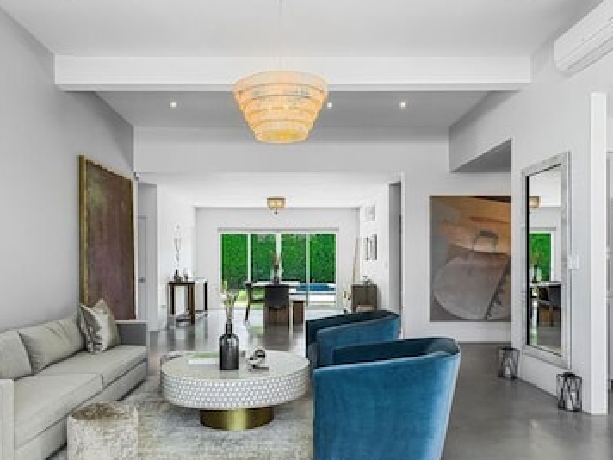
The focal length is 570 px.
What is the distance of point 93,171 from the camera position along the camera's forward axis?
6.64 m

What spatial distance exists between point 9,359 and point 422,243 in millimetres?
6057

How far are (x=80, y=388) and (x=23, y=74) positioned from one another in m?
2.80

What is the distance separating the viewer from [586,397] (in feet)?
15.0

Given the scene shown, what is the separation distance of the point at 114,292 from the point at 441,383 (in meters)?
5.11

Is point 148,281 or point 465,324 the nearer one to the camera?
point 465,324

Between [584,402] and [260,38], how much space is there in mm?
4196

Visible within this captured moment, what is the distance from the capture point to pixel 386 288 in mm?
10401

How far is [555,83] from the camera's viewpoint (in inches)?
199

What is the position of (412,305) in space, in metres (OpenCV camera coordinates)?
(1.65, 1.17, 8.66)

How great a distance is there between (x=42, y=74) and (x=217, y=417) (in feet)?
11.7

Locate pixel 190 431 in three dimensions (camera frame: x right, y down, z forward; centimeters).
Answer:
(-83, 146, 411)

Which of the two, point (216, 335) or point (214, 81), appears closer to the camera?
point (214, 81)

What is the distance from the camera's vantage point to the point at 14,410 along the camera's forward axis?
3311mm

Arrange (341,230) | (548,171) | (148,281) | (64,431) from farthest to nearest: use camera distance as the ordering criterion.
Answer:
(341,230) → (148,281) → (548,171) → (64,431)

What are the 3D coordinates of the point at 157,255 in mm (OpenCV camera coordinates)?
(-2679, 478, 10445)

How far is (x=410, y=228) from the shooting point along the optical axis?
8.73 m

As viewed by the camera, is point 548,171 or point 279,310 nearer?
point 548,171

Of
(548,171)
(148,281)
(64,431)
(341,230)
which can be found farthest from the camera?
(341,230)

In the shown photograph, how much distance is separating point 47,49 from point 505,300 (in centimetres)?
690

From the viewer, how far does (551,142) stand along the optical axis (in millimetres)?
5176

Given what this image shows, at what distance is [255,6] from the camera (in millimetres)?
4468

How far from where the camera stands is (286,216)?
1542 centimetres
